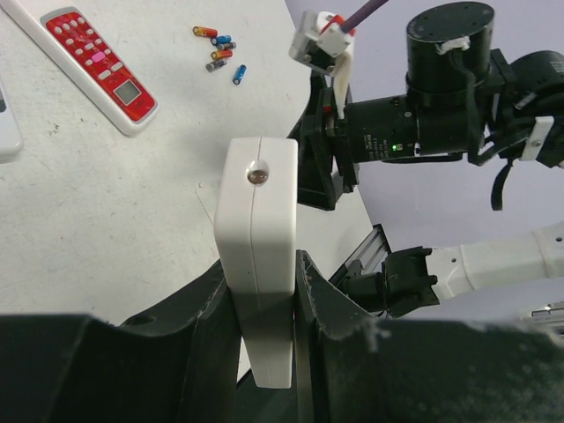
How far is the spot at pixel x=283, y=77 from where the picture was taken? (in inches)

The spot at pixel x=283, y=77 sits about 25.4 in away.

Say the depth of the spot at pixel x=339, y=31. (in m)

Roughly 0.243 m from the viewpoint.

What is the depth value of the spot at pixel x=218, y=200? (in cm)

8.3 cm, roughly.

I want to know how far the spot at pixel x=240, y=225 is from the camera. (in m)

Approximately 0.080 m.

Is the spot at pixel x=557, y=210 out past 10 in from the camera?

Yes

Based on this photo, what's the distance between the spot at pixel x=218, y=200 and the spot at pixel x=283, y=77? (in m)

roughly 0.618 m

